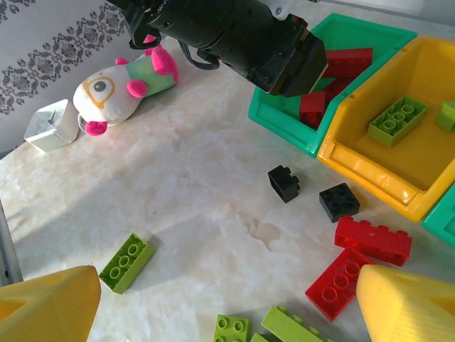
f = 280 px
Would someone who claims the long lime green brick seen at column 126, row 261 lies left of the image centre be mistaken?
Answer: no
If the two vertical halves of the frame changed places, would the long lime green brick seen at column 126, row 261 be found to the left of the centre line?
Answer: no
